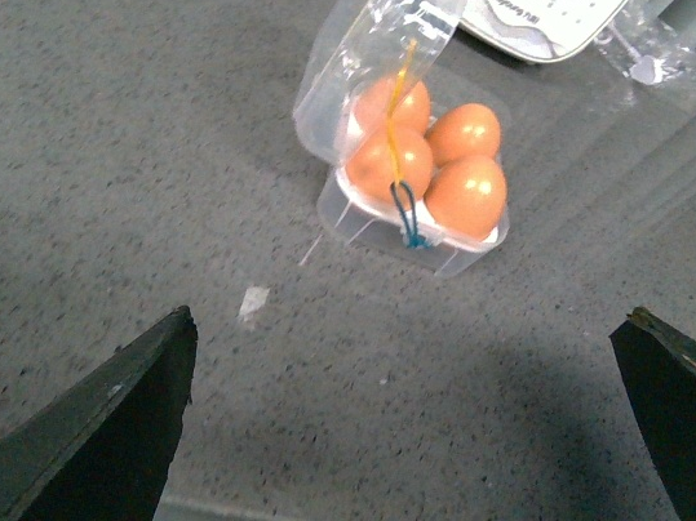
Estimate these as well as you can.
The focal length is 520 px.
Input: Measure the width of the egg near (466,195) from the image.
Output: Probably around 0.037 meters.
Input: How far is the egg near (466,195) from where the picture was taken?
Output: Close to 0.253 meters.
